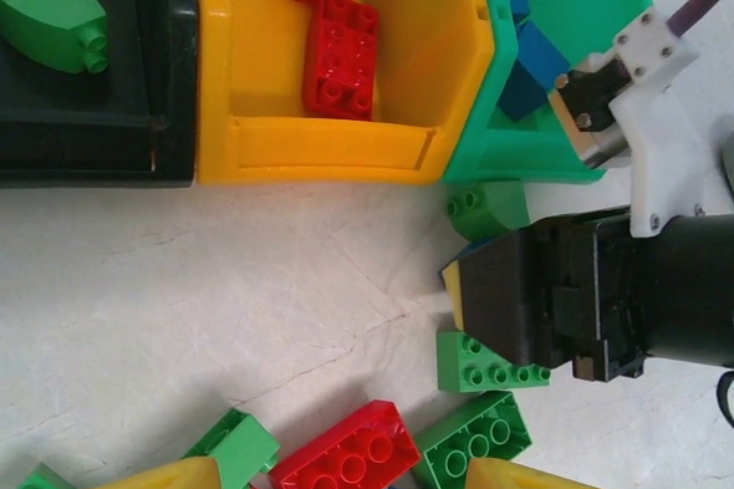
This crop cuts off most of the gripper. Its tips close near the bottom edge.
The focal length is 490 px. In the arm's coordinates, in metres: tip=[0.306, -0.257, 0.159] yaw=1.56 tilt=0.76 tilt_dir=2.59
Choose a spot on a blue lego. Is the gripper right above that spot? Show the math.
Blue lego: pixel (539, 65)
Going straight down, the gripper lands at: (206, 432)
Error right in the picture ≈ 0.173 m
Error up in the picture ≈ 0.201 m
Picture right, in the arm's axes = (cos(yaw), sin(yaw)) = (cos(1.56), sin(1.56)) = (0.011, 1.000)
Picture up, in the arm's axes = (-sin(yaw), cos(yaw)) = (-1.000, 0.011)
Move = error right × picture right + error up × picture up = 0.173 × (0.011, 1.000) + 0.201 × (-1.000, 0.011) = (-0.199, 0.175) m
Target = tip + move = (0.306, -0.257) + (-0.199, 0.175) = (0.107, -0.082) m
Distance to move = √((-0.199)² + 0.175²) = 0.265 m
Lined up (within 0.02 m)? 0.265 ≥ 0.02, so no
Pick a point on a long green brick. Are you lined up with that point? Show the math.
Long green brick: pixel (469, 367)
Going straight down, the gripper lands at: (206, 432)
Error right in the picture ≈ 0.131 m
Error up in the picture ≈ 0.027 m
Picture right, in the arm's axes = (cos(yaw), sin(yaw)) = (cos(1.56), sin(1.56)) = (0.011, 1.000)
Picture up, in the arm's axes = (-sin(yaw), cos(yaw)) = (-1.000, 0.011)
Move = error right × picture right + error up × picture up = 0.131 × (0.011, 1.000) + 0.027 × (-1.000, 0.011) = (-0.026, 0.131) m
Target = tip + move = (0.306, -0.257) + (-0.026, 0.131) = (0.280, -0.126) m
Distance to move = √((-0.026)² + 0.131²) = 0.134 m
Lined up (within 0.02 m)? 0.134 ≥ 0.02, so no
